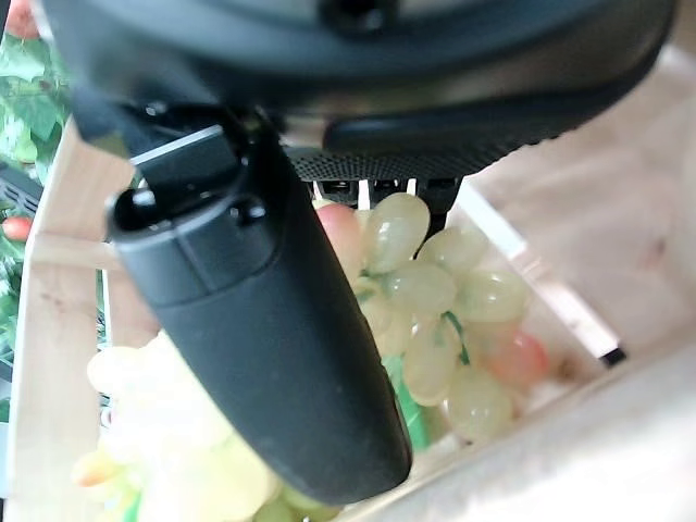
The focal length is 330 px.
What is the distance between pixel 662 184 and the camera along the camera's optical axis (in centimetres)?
16.9

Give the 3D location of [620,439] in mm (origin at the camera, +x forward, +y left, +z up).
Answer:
(114, -98, -60)

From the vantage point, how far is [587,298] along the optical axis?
0.554ft

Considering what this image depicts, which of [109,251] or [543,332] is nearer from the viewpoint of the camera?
[543,332]

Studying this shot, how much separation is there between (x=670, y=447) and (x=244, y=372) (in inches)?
5.70

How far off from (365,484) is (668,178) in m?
0.212

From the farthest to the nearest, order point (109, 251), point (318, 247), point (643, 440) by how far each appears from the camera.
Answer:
point (109, 251)
point (643, 440)
point (318, 247)

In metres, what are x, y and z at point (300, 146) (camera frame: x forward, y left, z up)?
(0.060, 0.008, 0.023)

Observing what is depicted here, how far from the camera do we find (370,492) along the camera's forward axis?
85 mm

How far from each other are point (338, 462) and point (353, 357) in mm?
28

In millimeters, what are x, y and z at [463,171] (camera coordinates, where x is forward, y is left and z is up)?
(73, -26, 22)

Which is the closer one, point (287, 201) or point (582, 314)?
point (287, 201)

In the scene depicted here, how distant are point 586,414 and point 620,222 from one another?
0.364 feet

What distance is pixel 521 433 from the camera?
0.433 ft

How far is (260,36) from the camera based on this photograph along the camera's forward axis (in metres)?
0.039

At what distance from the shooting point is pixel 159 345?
0.381 feet

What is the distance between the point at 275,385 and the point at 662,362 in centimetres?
14.3

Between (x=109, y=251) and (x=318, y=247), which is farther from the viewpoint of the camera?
(x=109, y=251)

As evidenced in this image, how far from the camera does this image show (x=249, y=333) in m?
0.058

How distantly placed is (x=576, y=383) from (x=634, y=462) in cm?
4.7

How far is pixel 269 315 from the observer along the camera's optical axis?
2.25 inches

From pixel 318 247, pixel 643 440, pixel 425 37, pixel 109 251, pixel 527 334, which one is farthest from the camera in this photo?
pixel 109 251

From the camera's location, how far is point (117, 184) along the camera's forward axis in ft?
0.823
